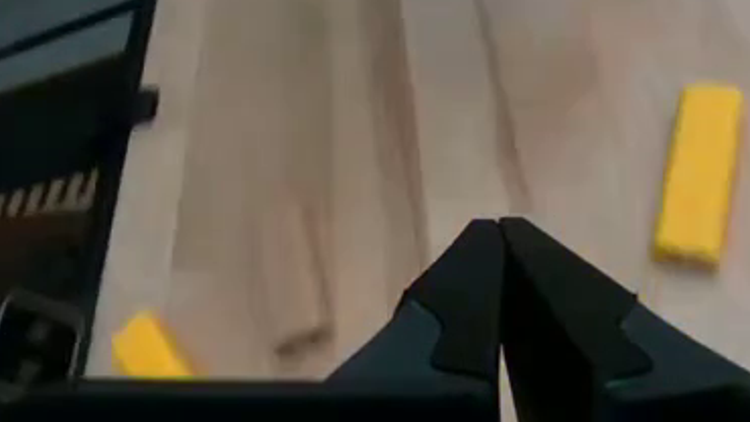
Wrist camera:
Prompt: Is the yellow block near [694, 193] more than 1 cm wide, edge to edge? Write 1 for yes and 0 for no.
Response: 1

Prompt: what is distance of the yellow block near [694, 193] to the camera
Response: Somewhere near 24.8 cm.

